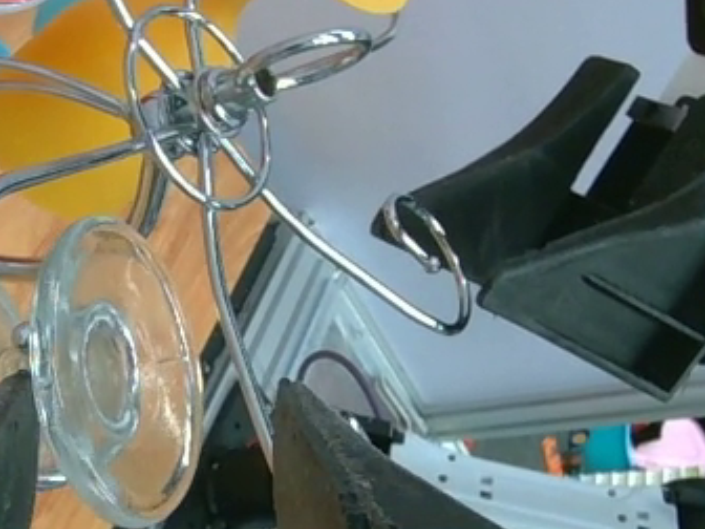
Operator: Give me the direct distance from point (x=468, y=240) to point (x=475, y=370). Use centimeters. Leave out the unit.
Robot: 64.5
Operator: Can you tell how far point (x=468, y=240) is from the camera, in centimeters? Leave out the unit.
Robot: 35.6
Operator: Give me the depth of point (x=294, y=527). Use centimeters. Leave out the unit.
Robot: 11.8
Operator: I'd like the distance from the camera to point (x=575, y=506). Use centimeters. Leave out the unit.
Robot: 64.6
Operator: which one is more distant point (x=588, y=519) or point (x=80, y=307)
Robot: point (x=588, y=519)
Operator: Less than 20 cm from the camera: is that where point (x=536, y=231) is? Reply YES or NO.
Robot: NO
